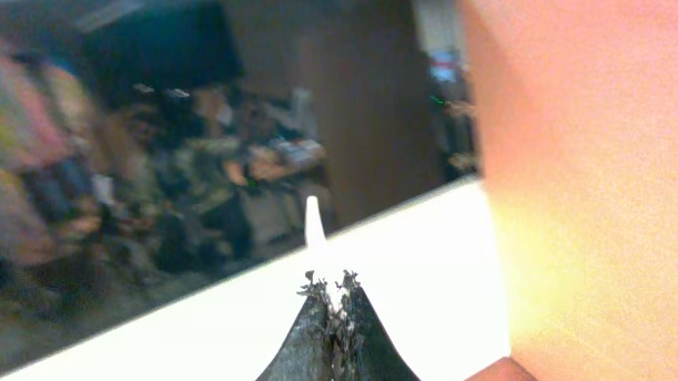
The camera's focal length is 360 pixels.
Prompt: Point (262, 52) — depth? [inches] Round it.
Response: 29 in.

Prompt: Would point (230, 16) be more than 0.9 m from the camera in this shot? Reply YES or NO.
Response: NO.

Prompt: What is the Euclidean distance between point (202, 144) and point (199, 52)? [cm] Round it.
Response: 18 cm.

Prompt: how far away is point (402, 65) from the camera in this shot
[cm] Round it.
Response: 86 cm.

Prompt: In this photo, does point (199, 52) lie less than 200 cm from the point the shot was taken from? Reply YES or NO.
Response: YES.

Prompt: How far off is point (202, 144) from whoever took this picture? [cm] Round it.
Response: 72 cm.

